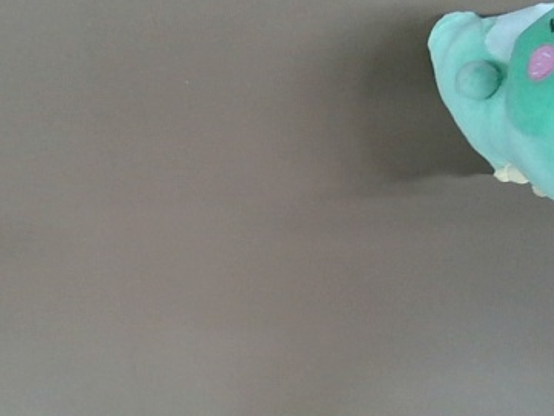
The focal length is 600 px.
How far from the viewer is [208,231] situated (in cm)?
50.8

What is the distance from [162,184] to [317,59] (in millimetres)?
155

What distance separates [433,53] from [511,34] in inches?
3.08

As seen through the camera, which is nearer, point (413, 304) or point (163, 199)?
point (163, 199)

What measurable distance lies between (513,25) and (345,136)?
0.144 meters

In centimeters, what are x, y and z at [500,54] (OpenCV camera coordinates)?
(13.2, -9.0, 37.5)

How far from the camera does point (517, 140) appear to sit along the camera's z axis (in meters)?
0.354

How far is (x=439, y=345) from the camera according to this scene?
0.579 metres

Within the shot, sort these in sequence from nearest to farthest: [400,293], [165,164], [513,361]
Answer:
[165,164]
[400,293]
[513,361]

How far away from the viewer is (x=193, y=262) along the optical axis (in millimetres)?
519

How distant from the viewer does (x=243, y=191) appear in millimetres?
495

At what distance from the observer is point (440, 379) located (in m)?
0.598

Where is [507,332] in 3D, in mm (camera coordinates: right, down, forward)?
(219, 119, 579)

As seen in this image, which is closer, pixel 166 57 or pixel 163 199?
pixel 166 57

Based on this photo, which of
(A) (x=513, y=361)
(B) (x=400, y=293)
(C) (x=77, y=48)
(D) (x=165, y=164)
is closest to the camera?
(C) (x=77, y=48)

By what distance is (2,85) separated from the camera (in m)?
0.442

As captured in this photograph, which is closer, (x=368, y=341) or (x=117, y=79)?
(x=117, y=79)

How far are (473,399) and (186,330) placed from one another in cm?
30.4

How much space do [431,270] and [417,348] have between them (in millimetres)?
88

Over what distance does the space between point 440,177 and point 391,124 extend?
0.213 feet

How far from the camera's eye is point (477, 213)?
0.523m

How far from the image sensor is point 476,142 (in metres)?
0.445

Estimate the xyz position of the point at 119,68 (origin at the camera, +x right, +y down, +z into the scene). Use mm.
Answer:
(-118, -103, 446)
